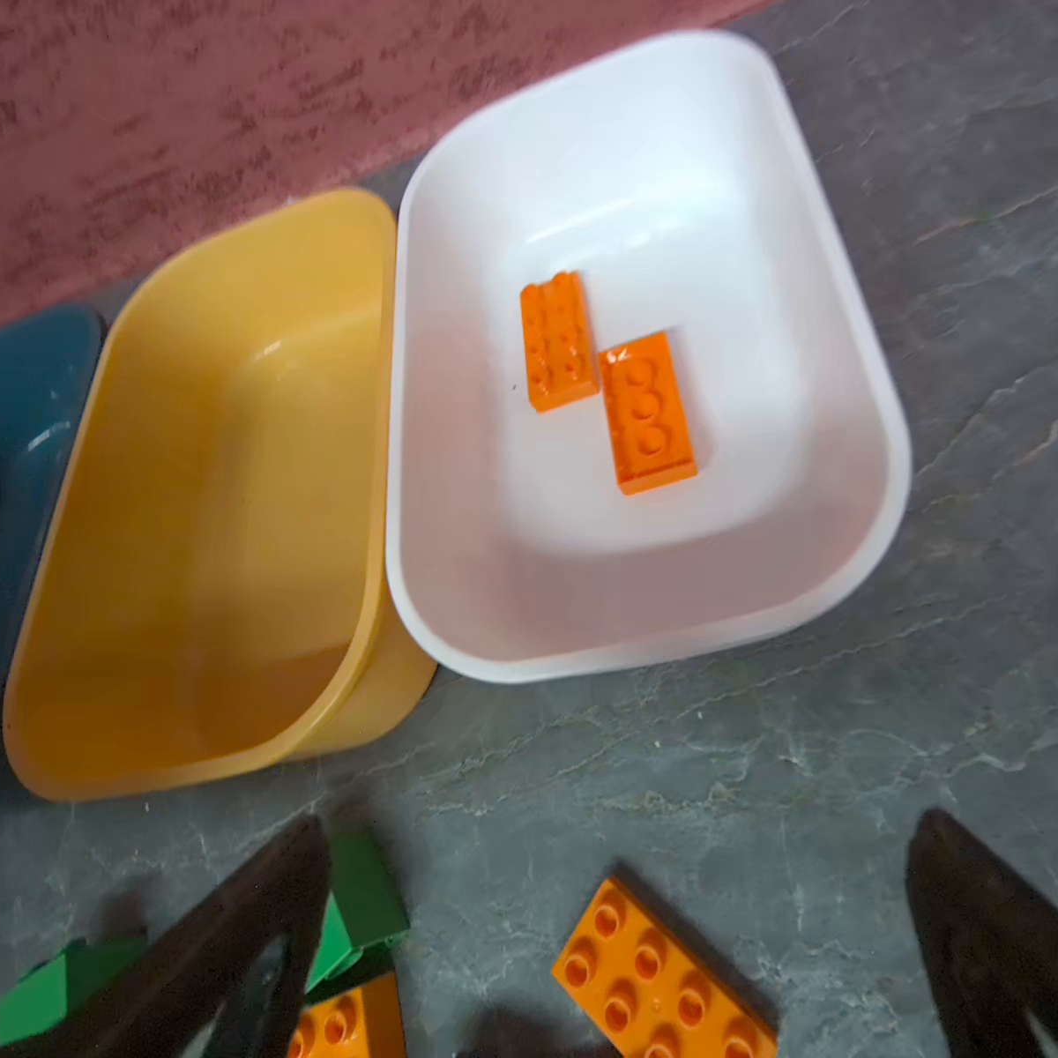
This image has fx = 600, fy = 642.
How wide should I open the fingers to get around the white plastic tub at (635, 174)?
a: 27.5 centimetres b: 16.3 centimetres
b
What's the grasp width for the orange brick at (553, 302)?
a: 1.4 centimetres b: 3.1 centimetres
b
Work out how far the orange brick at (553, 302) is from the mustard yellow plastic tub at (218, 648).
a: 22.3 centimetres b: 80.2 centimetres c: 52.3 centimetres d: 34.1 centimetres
a
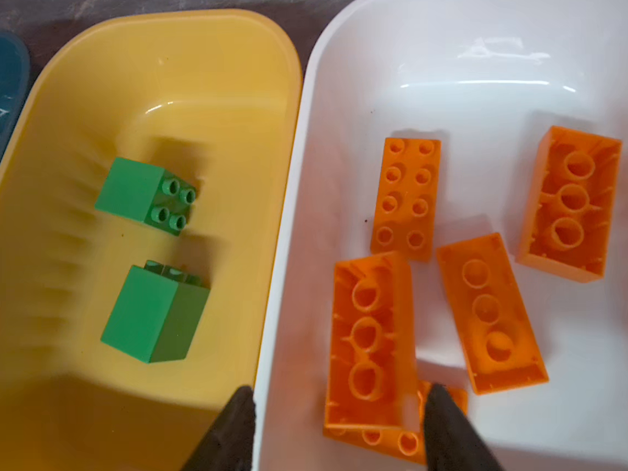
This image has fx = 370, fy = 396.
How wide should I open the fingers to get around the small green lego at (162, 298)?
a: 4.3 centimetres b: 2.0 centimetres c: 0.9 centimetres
a
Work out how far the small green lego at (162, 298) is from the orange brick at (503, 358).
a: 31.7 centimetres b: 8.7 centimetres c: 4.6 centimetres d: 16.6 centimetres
d
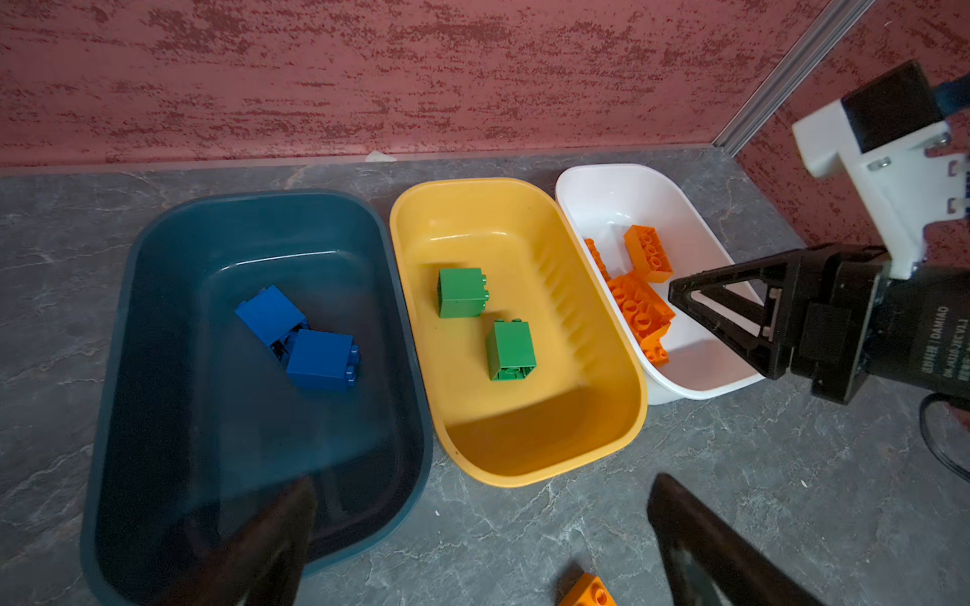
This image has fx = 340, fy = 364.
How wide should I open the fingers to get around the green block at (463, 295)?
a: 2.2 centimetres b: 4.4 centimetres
b
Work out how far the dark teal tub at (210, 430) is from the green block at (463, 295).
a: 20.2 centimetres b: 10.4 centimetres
a
